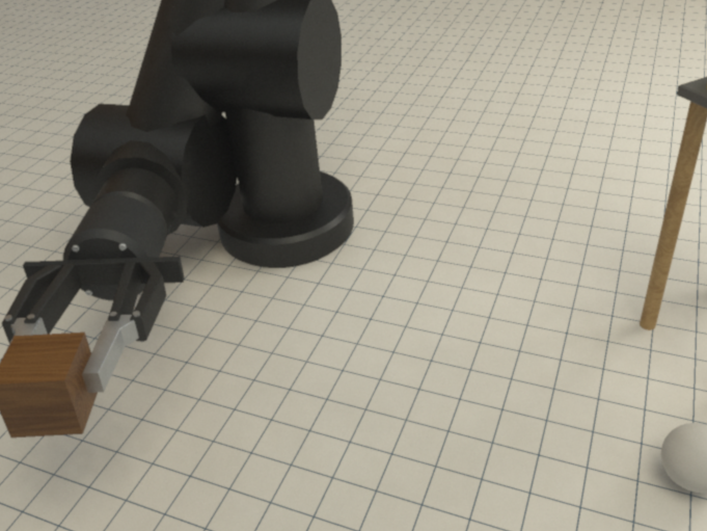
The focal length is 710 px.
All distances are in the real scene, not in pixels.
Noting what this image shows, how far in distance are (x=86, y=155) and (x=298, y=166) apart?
18.9 centimetres

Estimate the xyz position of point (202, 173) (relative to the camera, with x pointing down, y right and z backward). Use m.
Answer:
(-0.083, -0.135, -0.631)

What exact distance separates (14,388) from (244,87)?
30.6 cm

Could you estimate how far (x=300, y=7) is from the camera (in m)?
0.562

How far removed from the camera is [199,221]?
2.094 ft

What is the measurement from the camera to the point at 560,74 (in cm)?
98.8

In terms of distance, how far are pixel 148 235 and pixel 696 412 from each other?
41.8cm

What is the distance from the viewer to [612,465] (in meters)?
0.483

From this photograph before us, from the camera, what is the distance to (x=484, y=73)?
101.0 cm

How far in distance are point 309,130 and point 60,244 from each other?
302mm

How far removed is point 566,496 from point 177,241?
45.1 cm

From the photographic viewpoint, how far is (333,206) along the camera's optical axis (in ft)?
2.289

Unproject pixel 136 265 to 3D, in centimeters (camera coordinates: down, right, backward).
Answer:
(0.0, -15.6, -50.8)

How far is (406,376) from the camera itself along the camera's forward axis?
55.9cm

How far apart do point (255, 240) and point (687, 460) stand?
15.65 inches

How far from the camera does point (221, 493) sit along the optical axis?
0.486m

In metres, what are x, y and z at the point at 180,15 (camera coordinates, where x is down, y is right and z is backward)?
(-0.207, -0.144, -0.582)

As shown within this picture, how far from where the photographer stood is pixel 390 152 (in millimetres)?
848
